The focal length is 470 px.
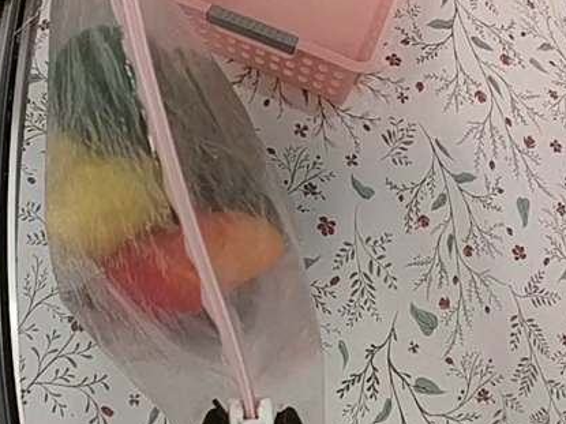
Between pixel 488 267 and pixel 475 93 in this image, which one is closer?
pixel 488 267

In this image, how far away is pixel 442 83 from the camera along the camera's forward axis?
1.523 ft

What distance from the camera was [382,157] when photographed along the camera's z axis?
0.430 metres

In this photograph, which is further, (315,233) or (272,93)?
(272,93)

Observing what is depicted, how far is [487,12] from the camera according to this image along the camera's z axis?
0.506m

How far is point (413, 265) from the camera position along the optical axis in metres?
0.406

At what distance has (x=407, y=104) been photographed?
0.451 m

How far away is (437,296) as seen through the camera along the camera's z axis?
0.401 meters

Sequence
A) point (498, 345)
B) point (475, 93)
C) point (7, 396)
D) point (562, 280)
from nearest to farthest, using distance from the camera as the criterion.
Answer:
point (7, 396)
point (498, 345)
point (562, 280)
point (475, 93)

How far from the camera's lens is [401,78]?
1.505 ft

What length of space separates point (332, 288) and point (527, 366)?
213 mm

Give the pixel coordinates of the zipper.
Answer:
(165, 150)

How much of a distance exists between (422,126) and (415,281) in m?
0.154

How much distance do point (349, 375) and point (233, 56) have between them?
1.012 feet

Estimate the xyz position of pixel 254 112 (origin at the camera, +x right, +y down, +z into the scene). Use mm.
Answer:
(-26, -93, 426)

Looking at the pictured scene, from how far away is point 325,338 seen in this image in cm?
37.9

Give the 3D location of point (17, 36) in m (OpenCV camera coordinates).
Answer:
(-0.286, -0.189, 0.419)

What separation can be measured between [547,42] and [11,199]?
0.642 metres
